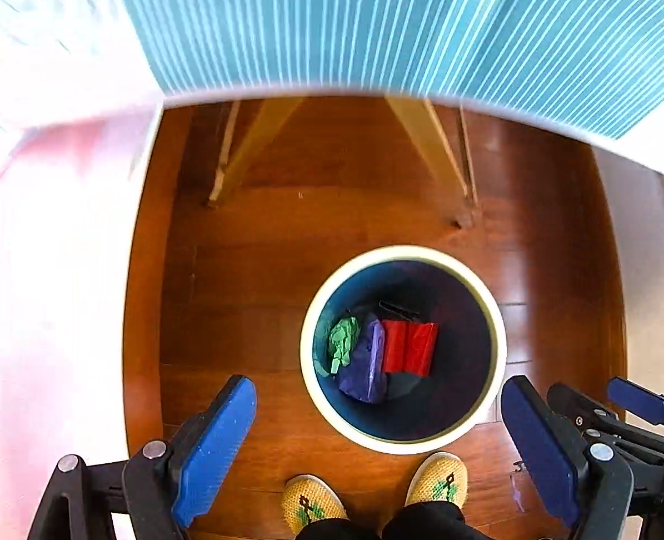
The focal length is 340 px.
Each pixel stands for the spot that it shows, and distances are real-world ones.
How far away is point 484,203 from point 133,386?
2.302 ft

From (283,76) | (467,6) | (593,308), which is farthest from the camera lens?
(593,308)

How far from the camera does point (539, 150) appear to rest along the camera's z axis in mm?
695

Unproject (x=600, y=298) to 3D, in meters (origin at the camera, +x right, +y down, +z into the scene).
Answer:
(0.607, 0.058, 0.601)

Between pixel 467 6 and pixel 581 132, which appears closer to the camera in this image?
pixel 467 6

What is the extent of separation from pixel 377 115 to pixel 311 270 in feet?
1.22

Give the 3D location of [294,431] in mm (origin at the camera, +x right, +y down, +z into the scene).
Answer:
(-72, 285, 559)

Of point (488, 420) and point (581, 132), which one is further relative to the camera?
point (488, 420)

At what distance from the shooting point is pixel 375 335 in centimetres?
51.4

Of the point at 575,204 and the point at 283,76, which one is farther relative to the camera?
the point at 575,204

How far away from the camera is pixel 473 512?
0.52m

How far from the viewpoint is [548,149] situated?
0.70 m

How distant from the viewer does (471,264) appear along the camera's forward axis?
627 millimetres

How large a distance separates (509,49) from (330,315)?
39.8 centimetres

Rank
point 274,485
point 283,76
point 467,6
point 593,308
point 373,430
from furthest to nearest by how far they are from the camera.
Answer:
point 593,308 > point 274,485 > point 373,430 > point 283,76 > point 467,6

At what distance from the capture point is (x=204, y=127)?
2.247 ft

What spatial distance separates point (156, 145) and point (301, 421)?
499 mm

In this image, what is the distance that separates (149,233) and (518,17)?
1.508 ft

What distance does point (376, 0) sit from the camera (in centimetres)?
8.5

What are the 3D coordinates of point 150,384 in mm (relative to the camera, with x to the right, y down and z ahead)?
(-262, 155, 419)

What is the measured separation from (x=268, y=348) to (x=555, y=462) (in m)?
0.56

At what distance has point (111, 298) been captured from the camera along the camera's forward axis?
32.2cm

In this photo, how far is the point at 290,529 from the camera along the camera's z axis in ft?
1.70
